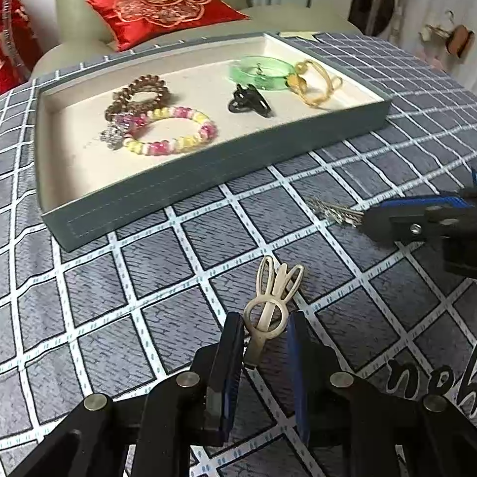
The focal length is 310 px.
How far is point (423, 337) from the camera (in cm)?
14.8
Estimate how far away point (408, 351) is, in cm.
14.3
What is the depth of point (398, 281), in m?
0.17
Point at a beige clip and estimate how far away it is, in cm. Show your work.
Location: (272, 294)
Edge pixels: (248, 367), (283, 263)
Span in the image = sqrt((283 - 248)^2 + (367 - 263)^2) = 110 px
True span: about 5.1 cm
Distance = focal length * true span / span in the image = 310 * 5.1 / 110 = 14.4 cm
